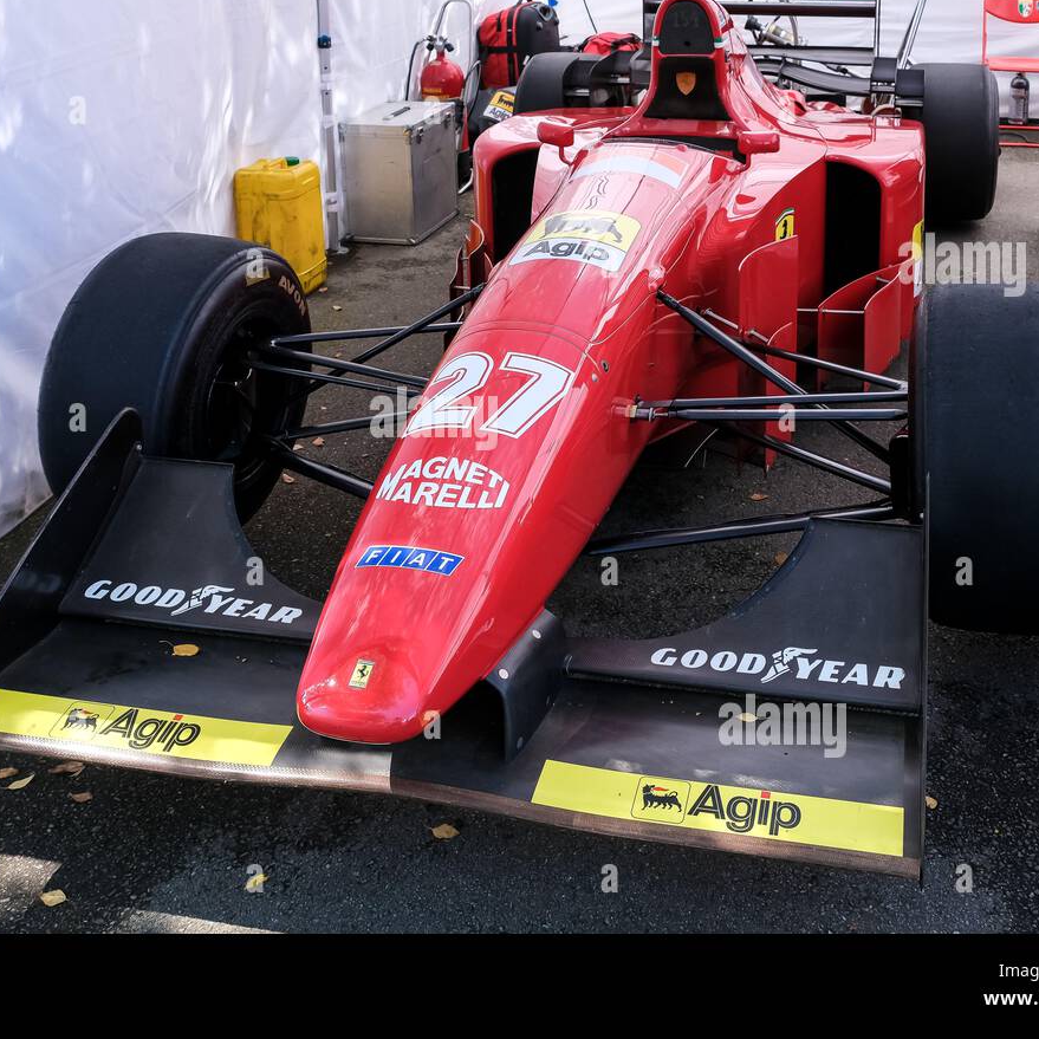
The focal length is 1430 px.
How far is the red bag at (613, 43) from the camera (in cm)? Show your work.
Edge pixels: (577, 47), (641, 40)
Real span: about 35.7 cm
Apparent span = sqrt((641 - 577)^2 + (47 - 40)^2) = 64 px
Distance from the camera = focal length * real span / apparent span = 1430 * 35.7 / 64 = 797.7 cm
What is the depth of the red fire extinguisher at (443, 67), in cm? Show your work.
Edge pixels: (442, 37), (442, 101)
Real span: about 38.3 cm
Apparent span = 101 - 37 = 64 px
Distance from the camera = focal length * real span / apparent span = 1430 * 38.3 / 64 = 855.8 cm
